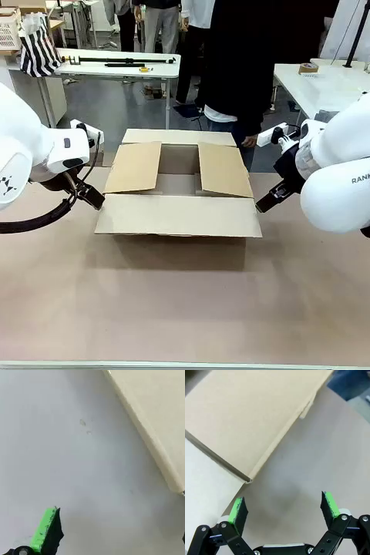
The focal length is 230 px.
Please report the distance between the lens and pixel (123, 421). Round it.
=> 25 centimeters
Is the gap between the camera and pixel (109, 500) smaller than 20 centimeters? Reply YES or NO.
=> NO
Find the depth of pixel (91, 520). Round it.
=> 25 centimeters
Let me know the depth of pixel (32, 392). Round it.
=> 28 centimeters
